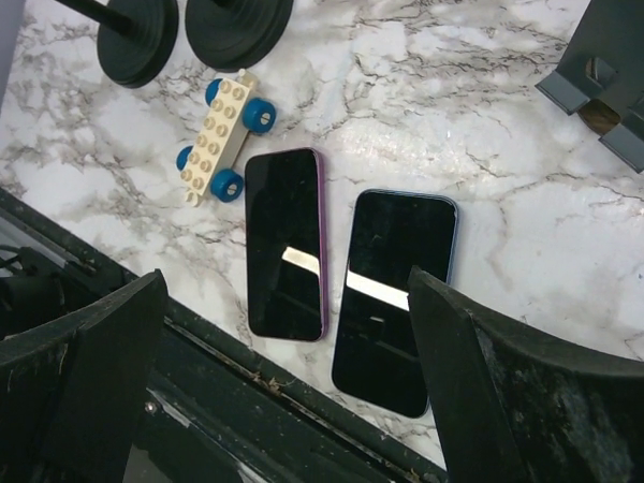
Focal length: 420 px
Quick one: lateral offset from the jaws to the toy brick car in millimetres? Return JSON. Positive means right. Answer: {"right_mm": -44}
What's the forward offset of the toy brick car from the fingertips along the tool axis in millimetres? Return JSON. Answer: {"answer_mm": 204}
is the gripper right of the phone near (x=401, y=231)
Return JSON. Answer: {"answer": false}
By how much should the gripper move forward to bring its tips level with the phone near (x=401, y=231) in millimetres? Return JSON. Answer: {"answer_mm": 98}
